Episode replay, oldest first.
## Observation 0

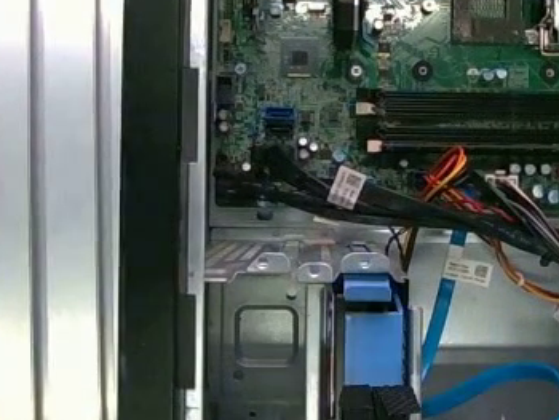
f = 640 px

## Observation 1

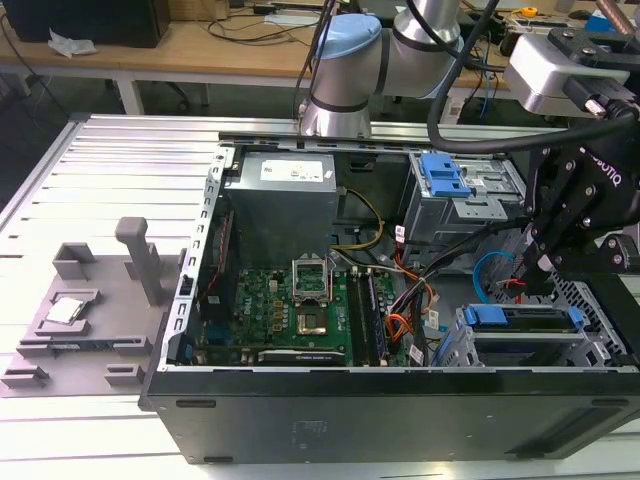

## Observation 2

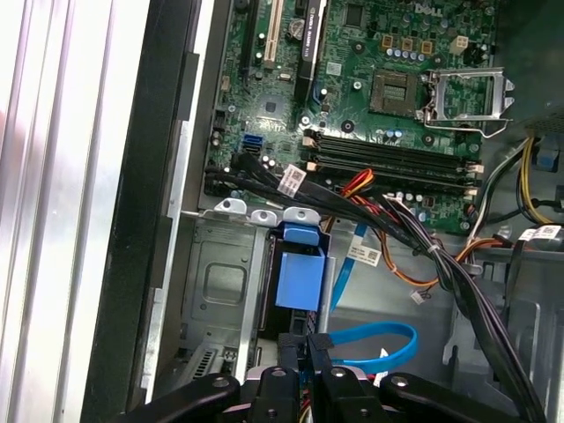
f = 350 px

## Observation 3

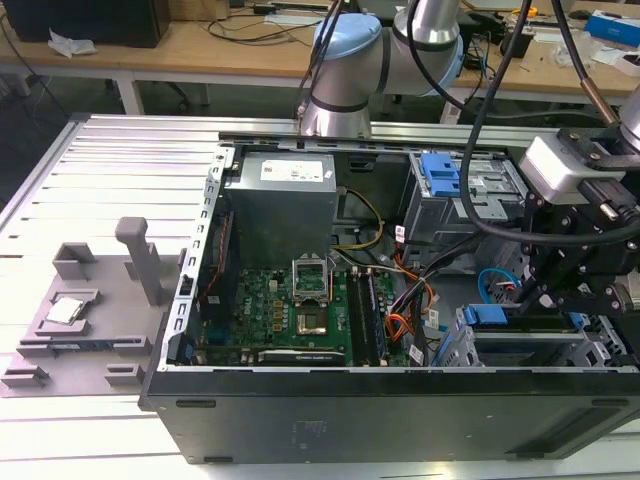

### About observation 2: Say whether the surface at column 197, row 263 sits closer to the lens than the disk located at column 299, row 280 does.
No

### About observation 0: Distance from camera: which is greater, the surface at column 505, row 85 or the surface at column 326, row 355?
The surface at column 505, row 85

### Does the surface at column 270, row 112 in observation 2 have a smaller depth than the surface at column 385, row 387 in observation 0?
No

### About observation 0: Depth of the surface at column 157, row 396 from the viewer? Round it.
Around 21 centimeters

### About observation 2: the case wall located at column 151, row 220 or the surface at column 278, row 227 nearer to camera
The case wall located at column 151, row 220

